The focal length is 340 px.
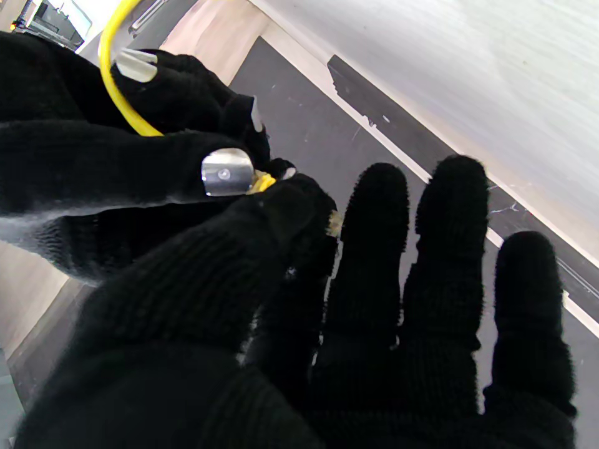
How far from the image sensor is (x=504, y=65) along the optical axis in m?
0.20

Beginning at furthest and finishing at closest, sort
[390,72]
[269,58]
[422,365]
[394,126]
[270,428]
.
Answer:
[269,58] > [394,126] > [390,72] > [422,365] > [270,428]

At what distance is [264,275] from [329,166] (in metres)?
0.51

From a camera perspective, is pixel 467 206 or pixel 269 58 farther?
pixel 269 58

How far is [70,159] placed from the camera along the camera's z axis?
3.68 inches

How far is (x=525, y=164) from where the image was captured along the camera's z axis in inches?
12.21

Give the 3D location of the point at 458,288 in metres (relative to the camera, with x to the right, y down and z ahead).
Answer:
(0.047, 0.019, 0.096)

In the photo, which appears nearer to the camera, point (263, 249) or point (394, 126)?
point (263, 249)

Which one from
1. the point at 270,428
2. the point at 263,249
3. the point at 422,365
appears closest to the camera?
the point at 270,428

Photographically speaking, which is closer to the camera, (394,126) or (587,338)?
(587,338)

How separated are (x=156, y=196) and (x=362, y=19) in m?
0.28

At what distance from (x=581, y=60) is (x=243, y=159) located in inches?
6.49

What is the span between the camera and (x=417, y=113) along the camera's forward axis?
446mm

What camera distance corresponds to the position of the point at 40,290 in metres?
0.92

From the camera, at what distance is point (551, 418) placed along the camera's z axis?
87mm

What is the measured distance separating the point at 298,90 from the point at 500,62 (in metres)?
0.44

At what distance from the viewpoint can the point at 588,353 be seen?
38.2cm

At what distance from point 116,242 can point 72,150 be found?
0.198 feet

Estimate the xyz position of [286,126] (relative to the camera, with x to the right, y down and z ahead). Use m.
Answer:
(-0.021, -0.173, 0.609)

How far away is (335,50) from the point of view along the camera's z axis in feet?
1.60

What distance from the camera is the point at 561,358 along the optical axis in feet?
0.32

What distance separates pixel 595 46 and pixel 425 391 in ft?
0.53

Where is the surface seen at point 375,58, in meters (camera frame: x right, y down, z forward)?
(0.085, -0.184, 0.373)
